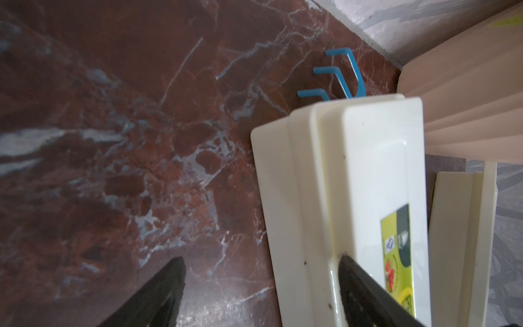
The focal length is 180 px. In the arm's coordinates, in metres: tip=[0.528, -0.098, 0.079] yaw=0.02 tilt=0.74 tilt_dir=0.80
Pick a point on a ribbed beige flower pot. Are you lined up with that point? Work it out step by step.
Ribbed beige flower pot: at (458, 113)
Going straight down, the gripper lands at: (219, 231)
Offset right in the image ≈ 0.282 m
Offset up in the image ≈ 0.110 m
Image right, in the arm's axes = (cos(yaw), sin(yaw)) = (cos(0.02), sin(0.02)) = (1.000, 0.020)
Image up, in the arm's axes = (-sin(yaw), cos(yaw)) = (-0.020, 1.000)
Move = offset right * image right + offset up * image up = 0.282 * (1.000, 0.020) + 0.110 * (-0.020, 1.000) = (0.280, 0.116) m
Goal = tip + move = (0.528, -0.098) + (0.280, 0.116) = (0.808, 0.018) m
Distance to move = sqrt(0.280^2 + 0.116^2) = 0.303 m
Lined up (within 0.02 m)? 0.303 >= 0.02, so no
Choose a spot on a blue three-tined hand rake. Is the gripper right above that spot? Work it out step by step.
Blue three-tined hand rake: at (339, 76)
Going straight down, the gripper lands at: (219, 231)
Offset right in the image ≈ 0.120 m
Offset up in the image ≈ 0.136 m
Image right, in the arm's axes = (cos(yaw), sin(yaw)) = (cos(0.02), sin(0.02)) = (1.000, 0.020)
Image up, in the arm's axes = (-sin(yaw), cos(yaw)) = (-0.020, 1.000)
Move = offset right * image right + offset up * image up = 0.120 * (1.000, 0.020) + 0.136 * (-0.020, 1.000) = (0.117, 0.138) m
Goal = tip + move = (0.528, -0.098) + (0.117, 0.138) = (0.645, 0.040) m
Distance to move = sqrt(0.117^2 + 0.138^2) = 0.181 m
Lined up (within 0.02 m)? 0.181 >= 0.02, so no
